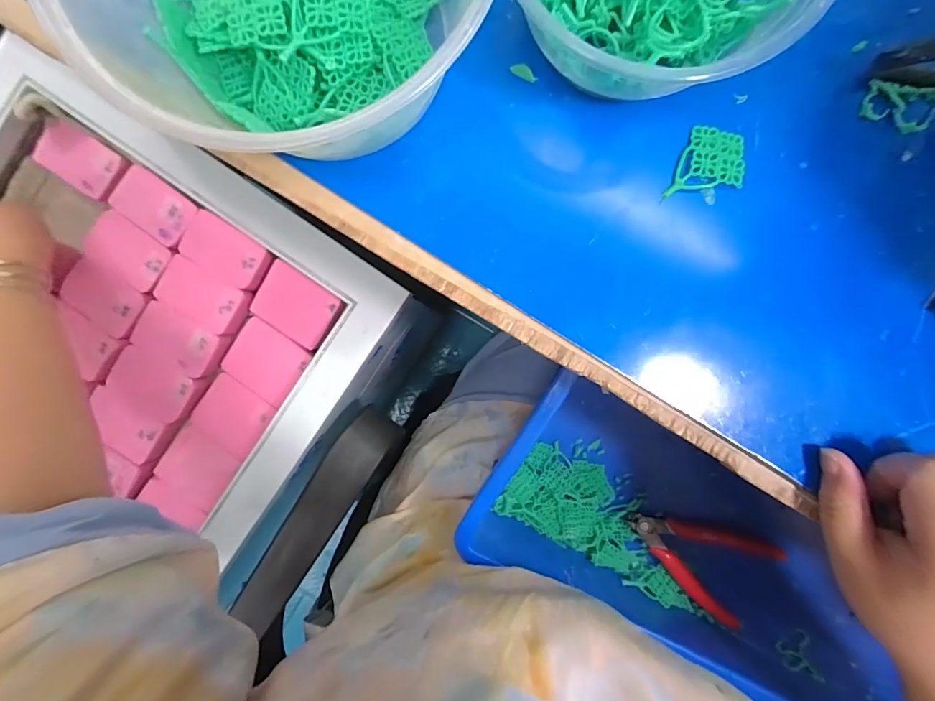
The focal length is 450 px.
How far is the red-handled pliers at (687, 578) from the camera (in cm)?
37.0
